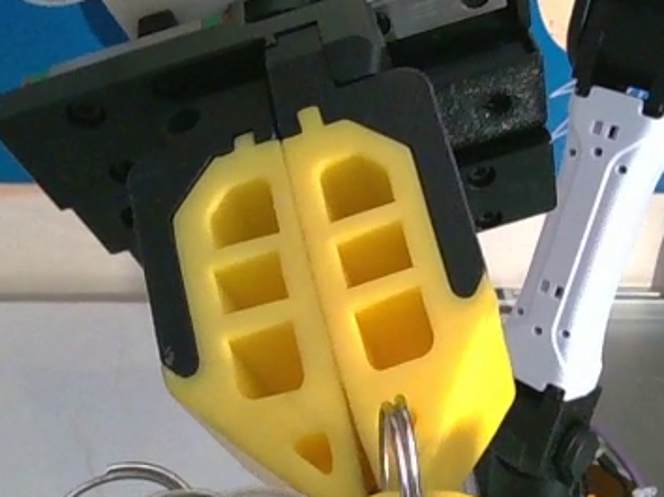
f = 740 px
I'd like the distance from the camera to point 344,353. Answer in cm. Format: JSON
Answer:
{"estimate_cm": 10.5}
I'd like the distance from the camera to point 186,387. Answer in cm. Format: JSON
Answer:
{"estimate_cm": 10.9}
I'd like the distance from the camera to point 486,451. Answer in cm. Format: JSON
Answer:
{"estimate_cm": 52.2}
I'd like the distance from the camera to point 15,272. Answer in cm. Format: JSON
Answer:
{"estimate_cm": 84.8}
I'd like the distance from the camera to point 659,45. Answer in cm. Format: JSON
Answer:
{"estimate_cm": 38.8}
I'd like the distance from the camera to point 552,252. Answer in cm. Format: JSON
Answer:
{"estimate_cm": 45.5}
